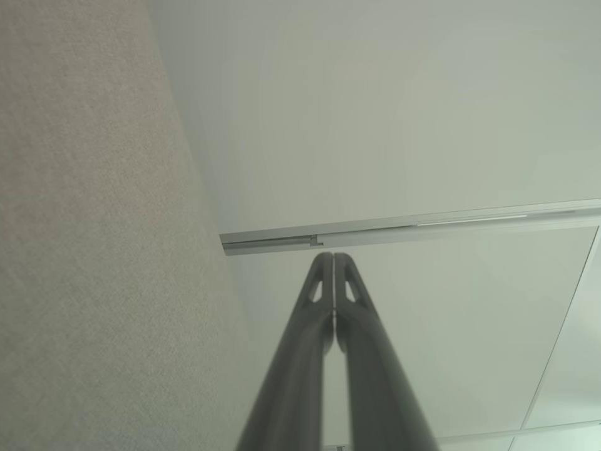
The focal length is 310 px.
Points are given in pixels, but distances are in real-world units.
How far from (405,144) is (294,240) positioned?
1.149 ft

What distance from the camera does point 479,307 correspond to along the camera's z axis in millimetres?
859

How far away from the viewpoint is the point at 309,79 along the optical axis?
0.616 meters

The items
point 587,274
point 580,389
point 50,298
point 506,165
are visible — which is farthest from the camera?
point 580,389

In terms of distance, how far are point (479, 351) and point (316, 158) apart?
2.761 ft

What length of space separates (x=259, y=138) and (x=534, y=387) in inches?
51.73

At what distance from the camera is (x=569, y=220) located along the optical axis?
2.390ft

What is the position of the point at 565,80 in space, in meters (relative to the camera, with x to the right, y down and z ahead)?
(0.565, -0.315, 0.590)

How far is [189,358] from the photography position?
0.310m

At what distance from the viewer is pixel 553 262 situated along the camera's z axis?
31.02 inches

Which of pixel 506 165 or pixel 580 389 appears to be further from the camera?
pixel 580 389

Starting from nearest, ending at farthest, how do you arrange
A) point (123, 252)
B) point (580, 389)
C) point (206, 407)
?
point (123, 252), point (206, 407), point (580, 389)

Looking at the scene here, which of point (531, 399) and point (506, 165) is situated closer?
point (506, 165)

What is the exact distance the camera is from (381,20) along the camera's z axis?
569mm

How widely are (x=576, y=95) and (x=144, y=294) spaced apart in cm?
87.7

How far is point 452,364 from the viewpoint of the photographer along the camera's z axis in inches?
38.11

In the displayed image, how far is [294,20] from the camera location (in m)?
0.573

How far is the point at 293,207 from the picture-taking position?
0.736 meters

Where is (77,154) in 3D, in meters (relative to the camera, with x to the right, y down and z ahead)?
(-0.143, -0.046, 0.214)

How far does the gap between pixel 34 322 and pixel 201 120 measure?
55.2 cm

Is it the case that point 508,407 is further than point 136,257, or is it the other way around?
point 508,407

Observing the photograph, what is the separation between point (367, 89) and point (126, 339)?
59.3cm

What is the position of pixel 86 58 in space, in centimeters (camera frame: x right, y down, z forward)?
(-15.3, -12.0, 23.7)
